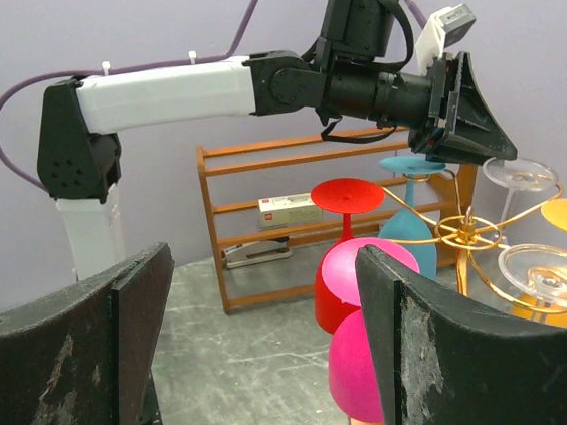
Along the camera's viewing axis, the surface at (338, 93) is 41.5 centimeters out.
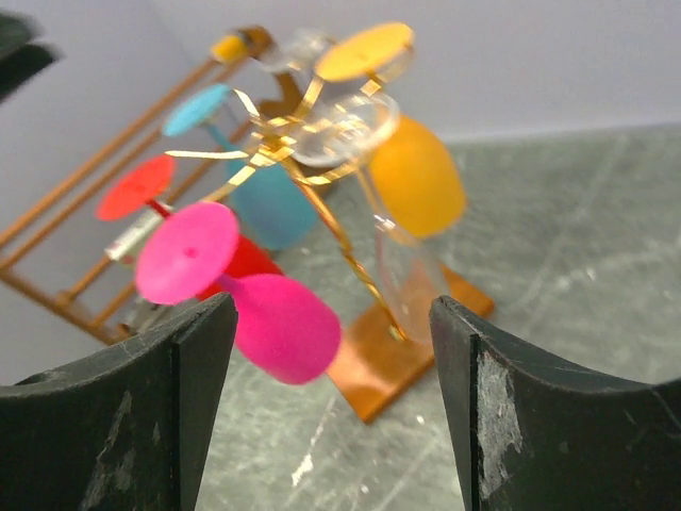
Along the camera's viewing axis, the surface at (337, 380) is 52.3 centimeters out.
